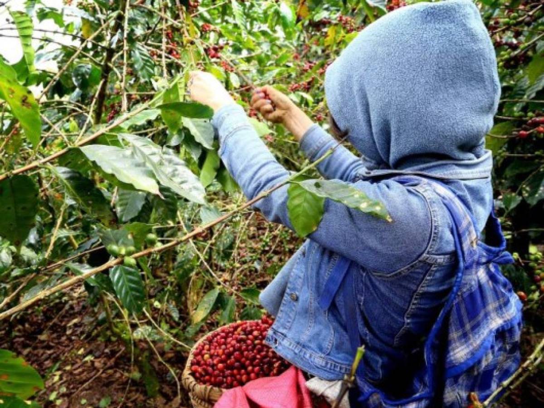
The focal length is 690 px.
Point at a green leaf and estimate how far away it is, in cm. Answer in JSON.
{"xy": [346, 196], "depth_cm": 105.1}
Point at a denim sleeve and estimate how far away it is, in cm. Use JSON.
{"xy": [337, 215], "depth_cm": 114.8}
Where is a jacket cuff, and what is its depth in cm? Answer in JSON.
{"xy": [229, 120], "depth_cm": 130.0}
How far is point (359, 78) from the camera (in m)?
1.227
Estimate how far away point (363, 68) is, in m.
1.219
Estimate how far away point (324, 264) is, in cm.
130.5
